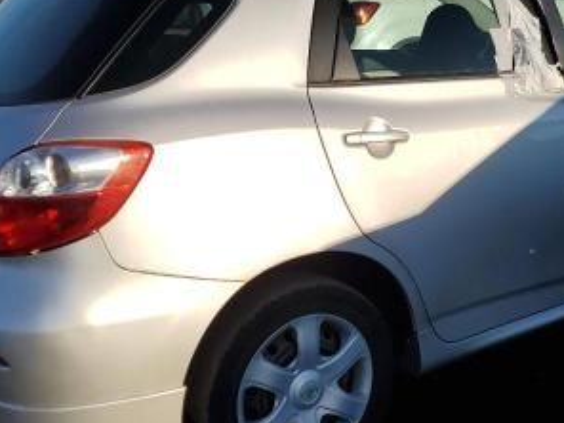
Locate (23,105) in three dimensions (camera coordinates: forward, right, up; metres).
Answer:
(2.76, -0.72, 0.30)

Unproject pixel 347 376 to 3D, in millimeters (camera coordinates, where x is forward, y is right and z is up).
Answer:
(2973, 208, -519)

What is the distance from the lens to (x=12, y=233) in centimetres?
256

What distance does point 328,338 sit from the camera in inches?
115

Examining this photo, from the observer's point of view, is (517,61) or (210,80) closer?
(210,80)

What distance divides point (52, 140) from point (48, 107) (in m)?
0.15

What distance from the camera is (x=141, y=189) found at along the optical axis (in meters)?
2.53

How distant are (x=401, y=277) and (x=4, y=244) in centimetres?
116

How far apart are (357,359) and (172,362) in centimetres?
63

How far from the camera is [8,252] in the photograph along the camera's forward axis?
102 inches

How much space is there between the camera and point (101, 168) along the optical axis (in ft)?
8.27

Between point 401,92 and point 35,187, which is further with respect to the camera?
point 401,92

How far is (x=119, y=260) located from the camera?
2.51 m

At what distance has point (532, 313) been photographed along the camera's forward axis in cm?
332

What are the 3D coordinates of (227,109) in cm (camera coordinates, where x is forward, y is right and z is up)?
(271, -15, 29)

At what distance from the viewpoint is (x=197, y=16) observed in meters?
2.84

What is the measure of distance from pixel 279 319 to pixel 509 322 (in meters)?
0.97

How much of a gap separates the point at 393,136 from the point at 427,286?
1.67 ft

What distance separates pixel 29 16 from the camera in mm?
3175

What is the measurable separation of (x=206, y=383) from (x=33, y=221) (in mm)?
639
